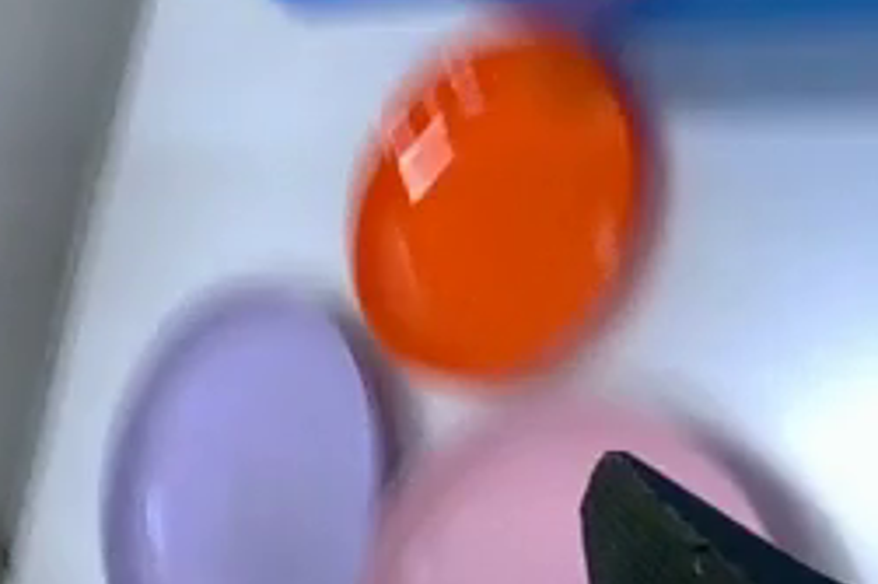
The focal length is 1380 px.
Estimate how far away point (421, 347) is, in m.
0.581
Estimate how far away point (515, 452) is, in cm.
54.1
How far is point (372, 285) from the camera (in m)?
0.606
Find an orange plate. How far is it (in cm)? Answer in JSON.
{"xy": [501, 190], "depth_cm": 56.7}
